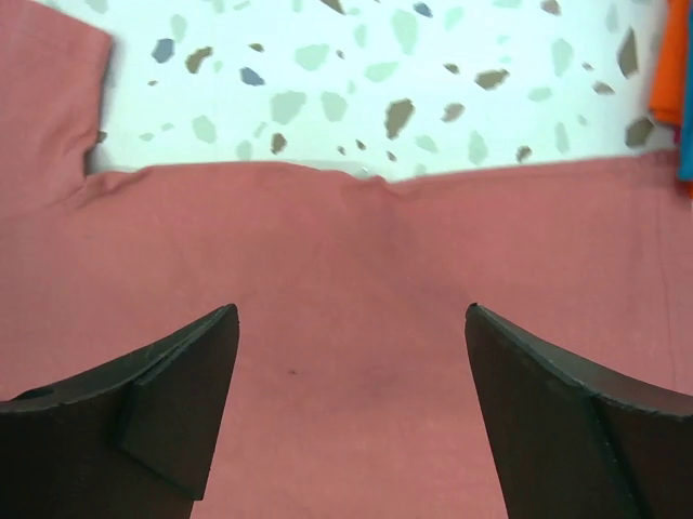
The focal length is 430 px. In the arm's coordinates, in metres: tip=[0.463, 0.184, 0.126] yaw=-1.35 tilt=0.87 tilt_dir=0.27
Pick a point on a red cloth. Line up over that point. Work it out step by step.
Red cloth: pixel (352, 276)
Going straight down, the gripper lands at: (363, 294)
Error right in the image: about -0.007 m
Error up in the image: about 0.011 m
Image right, in the arm's axes = (cos(yaw), sin(yaw)) = (cos(-1.35), sin(-1.35)) = (0.219, -0.976)
Image up, in the arm's axes = (-sin(yaw), cos(yaw)) = (0.976, 0.219)
Move = error right * image right + error up * image up = -0.007 * (0.219, -0.976) + 0.011 * (0.976, 0.219) = (0.009, 0.009) m
Target = tip + move = (0.463, 0.184) + (0.009, 0.009) = (0.472, 0.193) m
Distance to move = sqrt(0.009^2 + 0.009^2) = 0.013 m
Lined up before the move (within 0.02 m)? 0.013 < 0.02, so yes
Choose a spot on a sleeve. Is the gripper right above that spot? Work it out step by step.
Sleeve: pixel (54, 56)
Going straight down, the gripper lands at: (363, 294)
Error right in the image: about -0.189 m
Error up in the image: about 0.144 m
Image right, in the arm's axes = (cos(yaw), sin(yaw)) = (cos(-1.35), sin(-1.35)) = (0.219, -0.976)
Image up, in the arm's axes = (-sin(yaw), cos(yaw)) = (0.976, 0.219)
Move = error right * image right + error up * image up = -0.189 * (0.219, -0.976) + 0.144 * (0.976, 0.219) = (0.099, 0.216) m
Target = tip + move = (0.463, 0.184) + (0.099, 0.216) = (0.562, 0.400) m
Distance to move = sqrt(0.099^2 + 0.216^2) = 0.238 m
Lined up (within 0.02 m)? 0.238 >= 0.02, so no
